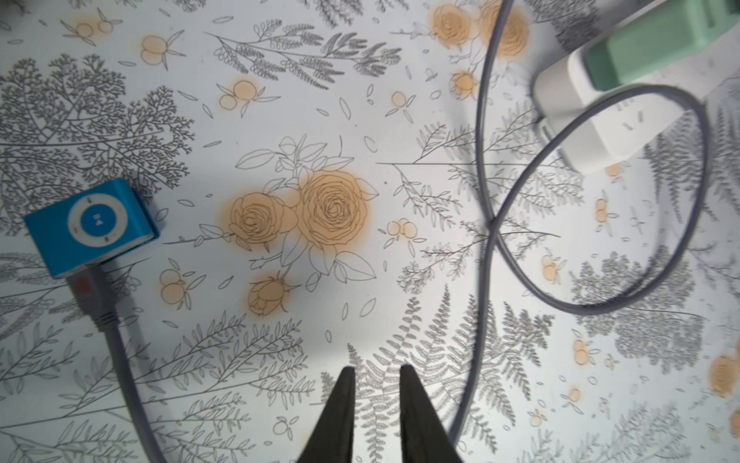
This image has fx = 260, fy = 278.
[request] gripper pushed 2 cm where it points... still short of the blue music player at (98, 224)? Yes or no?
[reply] Yes.
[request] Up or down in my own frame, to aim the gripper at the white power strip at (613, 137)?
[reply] In the gripper frame, the vertical direction toward the white power strip at (613, 137) is up.
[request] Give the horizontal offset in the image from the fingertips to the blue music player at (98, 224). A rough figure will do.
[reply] The sideways correction needed to align the end effector with the blue music player at (98, 224) is 12 cm left.
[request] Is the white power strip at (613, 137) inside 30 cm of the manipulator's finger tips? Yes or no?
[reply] Yes.
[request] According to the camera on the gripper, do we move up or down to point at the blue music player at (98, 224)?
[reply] In the wrist camera frame, the gripper points at the blue music player at (98, 224) by going up.
